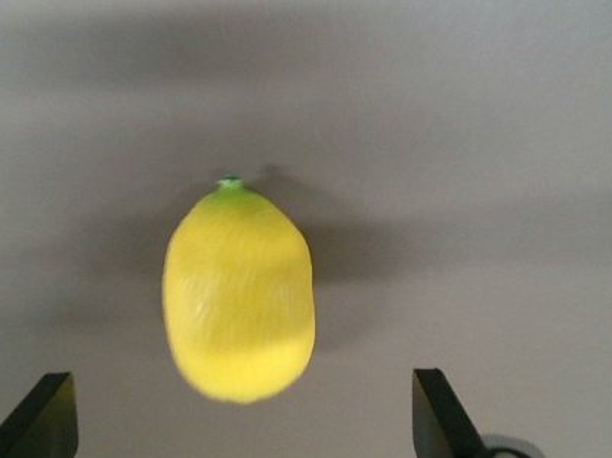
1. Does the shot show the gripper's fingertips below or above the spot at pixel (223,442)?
Above
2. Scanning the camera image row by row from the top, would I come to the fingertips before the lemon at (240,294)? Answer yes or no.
No
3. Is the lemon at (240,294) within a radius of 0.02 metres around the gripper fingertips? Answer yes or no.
No
